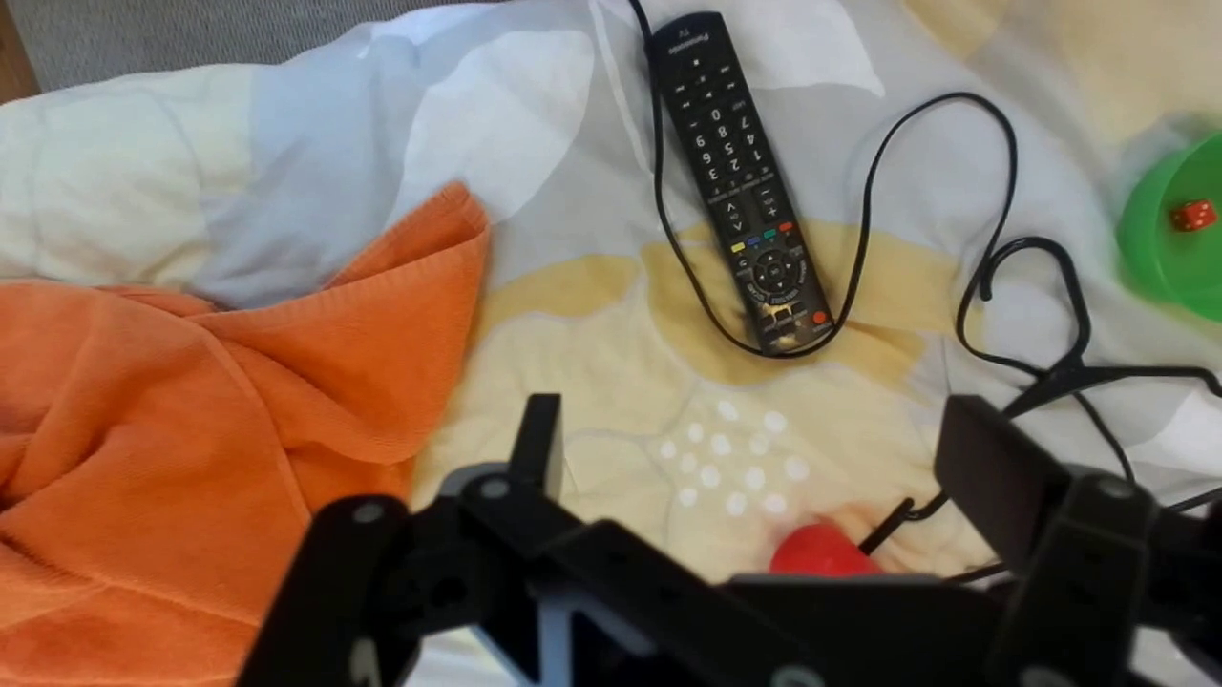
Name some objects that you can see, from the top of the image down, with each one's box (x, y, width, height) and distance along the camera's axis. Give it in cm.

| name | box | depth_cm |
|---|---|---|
| black remote control | [648, 12, 185, 343] | 41.8 |
| green bowl | [1118, 133, 104, 189] | 45.3 |
| orange towel | [0, 185, 489, 502] | 37.5 |
| black clothes hanger | [859, 237, 363, 316] | 46.3 |

